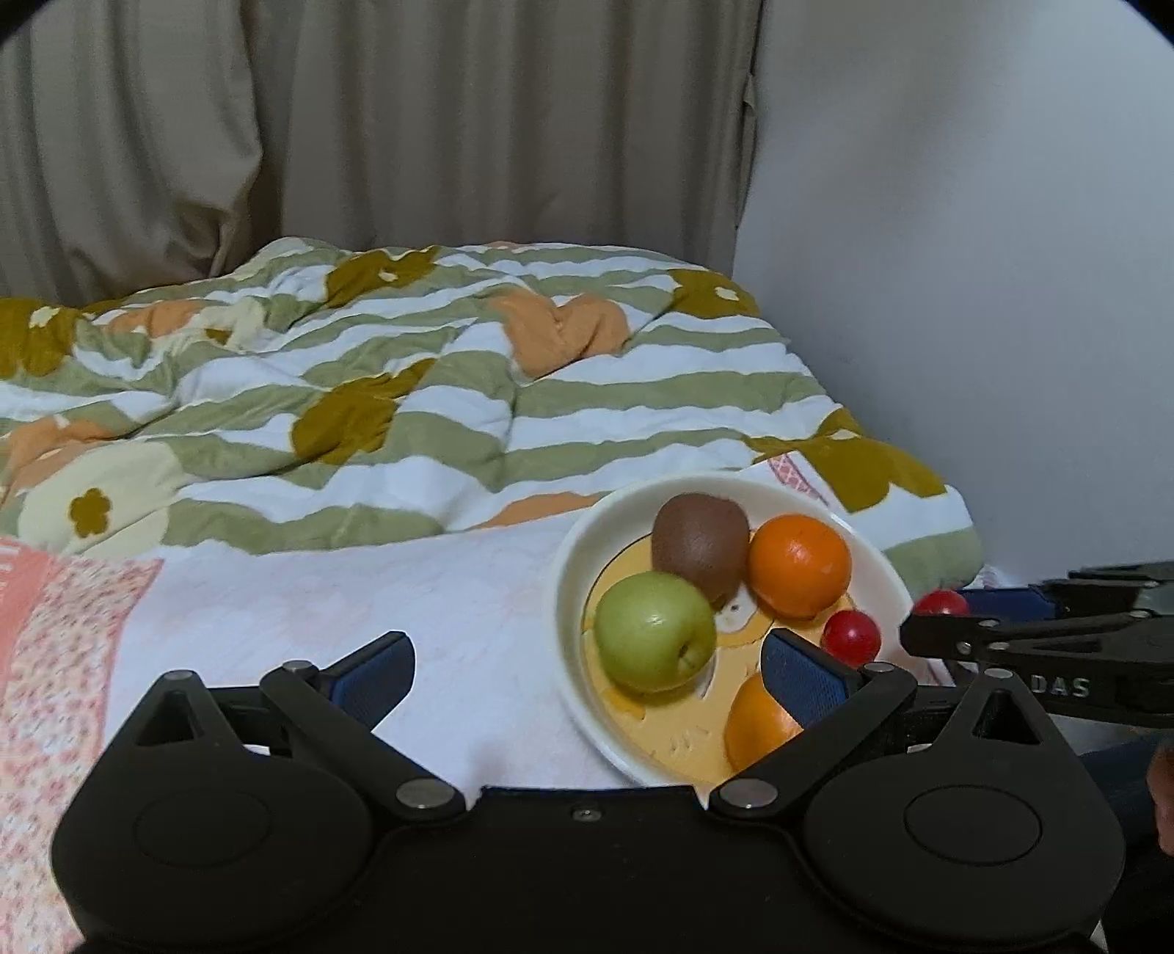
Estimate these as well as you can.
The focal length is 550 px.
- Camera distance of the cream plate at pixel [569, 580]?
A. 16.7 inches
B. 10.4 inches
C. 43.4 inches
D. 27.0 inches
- B
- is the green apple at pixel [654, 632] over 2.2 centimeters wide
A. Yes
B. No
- A
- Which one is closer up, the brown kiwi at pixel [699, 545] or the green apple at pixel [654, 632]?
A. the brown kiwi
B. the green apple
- B
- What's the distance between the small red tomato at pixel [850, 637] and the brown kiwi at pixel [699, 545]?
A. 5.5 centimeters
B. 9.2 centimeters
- B
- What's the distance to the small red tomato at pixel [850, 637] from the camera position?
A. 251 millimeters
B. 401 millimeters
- A
